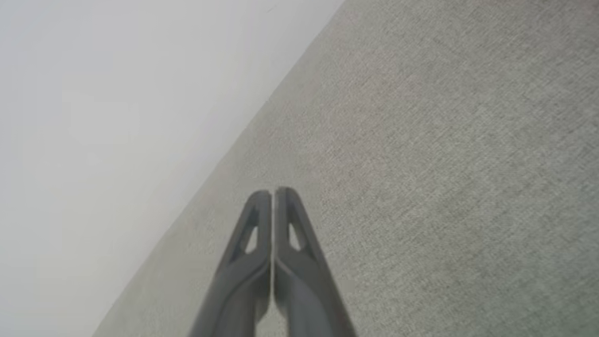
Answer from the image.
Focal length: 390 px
pixel x=332, y=165 depth (from camera):
26 centimeters
Euclidean pixel x=337, y=192–pixel x=332, y=165:
2 centimeters
which nearer pixel x=507, y=203 vs pixel x=544, y=315:
pixel x=544, y=315
sensor-to-pixel x=337, y=192 distance:
25 centimeters
